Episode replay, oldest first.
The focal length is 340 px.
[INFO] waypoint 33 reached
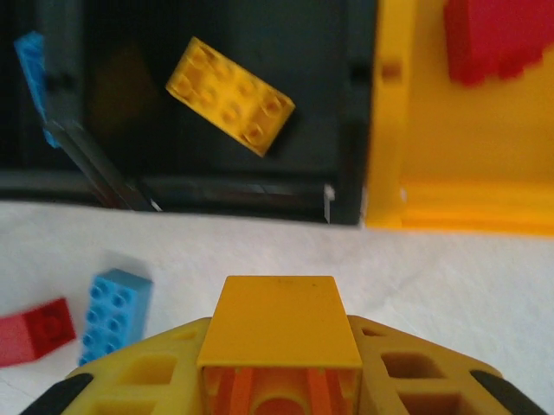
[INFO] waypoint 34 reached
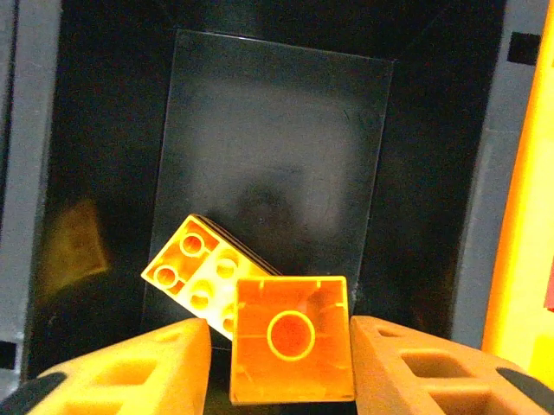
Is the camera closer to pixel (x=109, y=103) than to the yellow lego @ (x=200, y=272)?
Yes
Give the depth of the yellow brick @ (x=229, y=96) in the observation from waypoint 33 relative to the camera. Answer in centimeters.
17.5 centimetres
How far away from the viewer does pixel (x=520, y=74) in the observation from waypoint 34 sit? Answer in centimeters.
7.8 centimetres
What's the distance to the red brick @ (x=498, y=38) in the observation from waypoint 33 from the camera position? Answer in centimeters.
13.5 centimetres
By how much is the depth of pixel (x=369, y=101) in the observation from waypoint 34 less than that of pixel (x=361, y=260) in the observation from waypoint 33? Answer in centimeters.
3.7 centimetres
